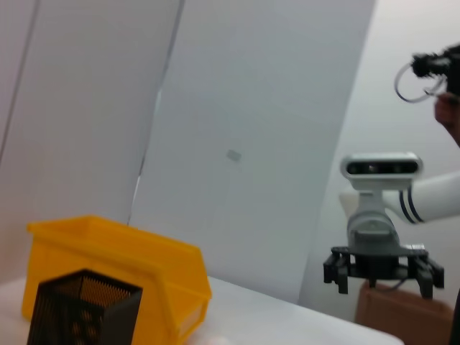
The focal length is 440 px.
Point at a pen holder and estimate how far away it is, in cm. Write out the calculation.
Position in the image: (80, 310)
Opposite edges: (34, 307), (139, 307)
Apparent span = 139 - 34 = 105 px
Actual span ≈ 9.8 cm
Depth = focal length * actual span / apparent span = 440 * 9.8 / 105 = 41.1 cm
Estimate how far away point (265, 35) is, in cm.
95.1
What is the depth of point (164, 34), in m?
0.989
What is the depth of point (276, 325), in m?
0.735
